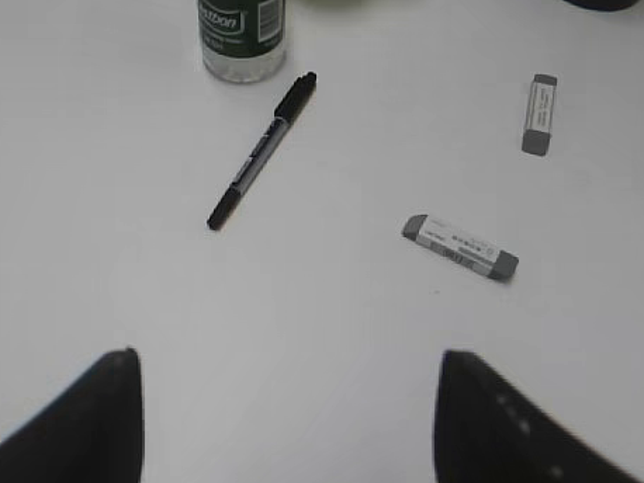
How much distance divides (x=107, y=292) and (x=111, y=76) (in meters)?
0.171

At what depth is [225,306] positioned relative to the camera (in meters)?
0.378

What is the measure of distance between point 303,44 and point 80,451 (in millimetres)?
444

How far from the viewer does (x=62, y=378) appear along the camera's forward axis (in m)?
0.348

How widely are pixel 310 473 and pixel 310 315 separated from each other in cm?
8.3

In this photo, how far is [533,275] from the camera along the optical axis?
15.93 inches

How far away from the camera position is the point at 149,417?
341 mm

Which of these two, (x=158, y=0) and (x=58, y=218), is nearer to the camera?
(x=58, y=218)

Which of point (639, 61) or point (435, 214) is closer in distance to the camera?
point (435, 214)

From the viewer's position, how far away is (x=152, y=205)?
411 millimetres

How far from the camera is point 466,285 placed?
1.303ft

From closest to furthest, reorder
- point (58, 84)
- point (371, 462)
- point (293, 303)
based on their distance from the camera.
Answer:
point (371, 462), point (293, 303), point (58, 84)

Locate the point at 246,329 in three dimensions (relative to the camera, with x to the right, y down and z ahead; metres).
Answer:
(-0.041, 0.047, 0.371)

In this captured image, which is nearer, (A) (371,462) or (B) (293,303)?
(A) (371,462)

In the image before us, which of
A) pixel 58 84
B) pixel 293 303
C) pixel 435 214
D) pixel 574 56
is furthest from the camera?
pixel 574 56

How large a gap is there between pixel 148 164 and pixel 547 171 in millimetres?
252

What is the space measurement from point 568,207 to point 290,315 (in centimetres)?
18.6

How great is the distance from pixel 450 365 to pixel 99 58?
43.0 cm

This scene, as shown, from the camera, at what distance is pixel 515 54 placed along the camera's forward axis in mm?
507

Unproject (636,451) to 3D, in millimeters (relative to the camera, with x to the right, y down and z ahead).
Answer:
(151, 101, 354)

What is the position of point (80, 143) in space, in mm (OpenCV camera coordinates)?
(-155, -63, 433)

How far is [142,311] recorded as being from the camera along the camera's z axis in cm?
37.2

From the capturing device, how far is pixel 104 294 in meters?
0.376
